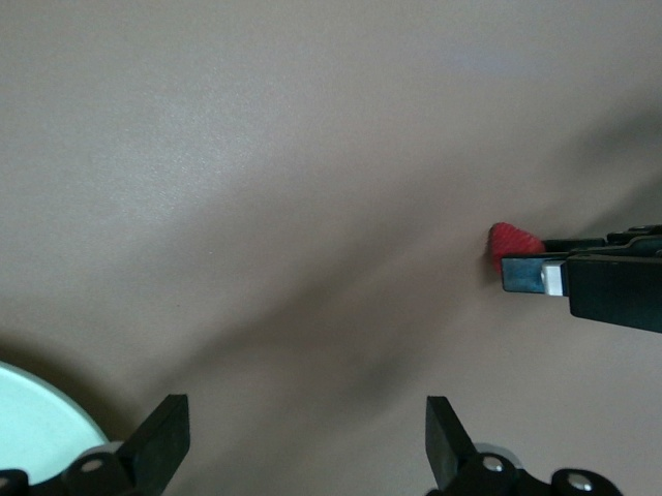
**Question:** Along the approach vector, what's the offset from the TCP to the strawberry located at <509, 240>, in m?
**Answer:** Around 0.087 m.

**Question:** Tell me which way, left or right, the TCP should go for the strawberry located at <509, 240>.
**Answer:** Right.

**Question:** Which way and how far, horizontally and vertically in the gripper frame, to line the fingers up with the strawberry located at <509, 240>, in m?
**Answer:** Right: 0.117 m, up: 0.062 m.

